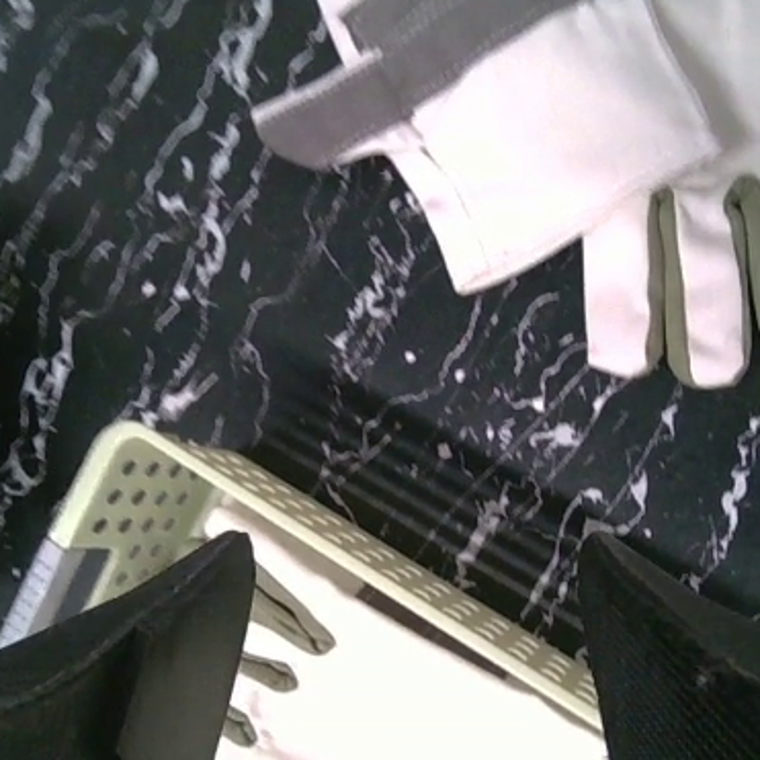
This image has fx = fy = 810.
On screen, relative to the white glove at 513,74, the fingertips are lower.
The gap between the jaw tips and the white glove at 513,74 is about 28.1 cm.
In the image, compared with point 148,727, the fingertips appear higher.
